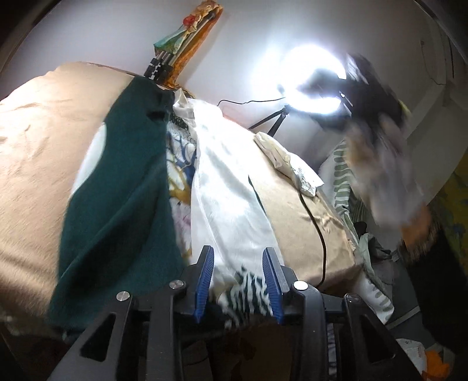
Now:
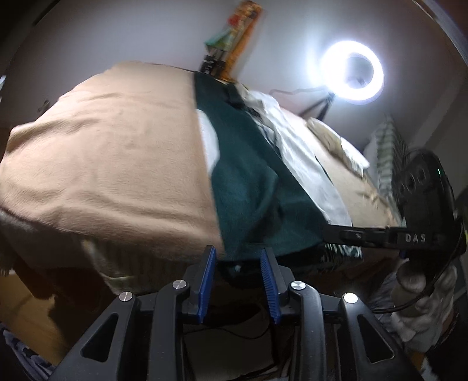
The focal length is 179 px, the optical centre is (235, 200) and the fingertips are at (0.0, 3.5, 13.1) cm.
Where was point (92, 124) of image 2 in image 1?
[0, 144]
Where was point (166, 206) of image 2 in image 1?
[15, 251]
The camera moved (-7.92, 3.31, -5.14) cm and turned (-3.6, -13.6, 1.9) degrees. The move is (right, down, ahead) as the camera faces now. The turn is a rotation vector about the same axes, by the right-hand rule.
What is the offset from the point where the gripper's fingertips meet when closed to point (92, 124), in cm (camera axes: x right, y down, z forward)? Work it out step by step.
In image 1: (0, 144)
Lens distortion: too large to triangulate
Estimated depth ≈ 15.8 cm
Right of the camera ≈ -18.2 cm
Down from the camera ≈ -9.7 cm
From the fingertips = (right, down, depth) - fingertips = (-18.2, -9.7, 15.8) - (0.0, 3.5, 13.1) = (-18.2, -13.2, 2.7) cm
Is that point where the fingertips would close? no
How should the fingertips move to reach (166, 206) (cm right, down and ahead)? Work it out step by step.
In image 1: (15, 251)
Lens distortion: too large to triangulate
Estimated depth ≈ 13.8 cm
Right of the camera ≈ -5.6 cm
Down from the camera ≈ 0.5 cm
From the fingertips = (right, down, depth) - fingertips = (-5.6, 0.5, 13.8) - (0.0, 3.5, 13.1) = (-5.6, -3.0, 0.7) cm
Is that point where the fingertips would close? no
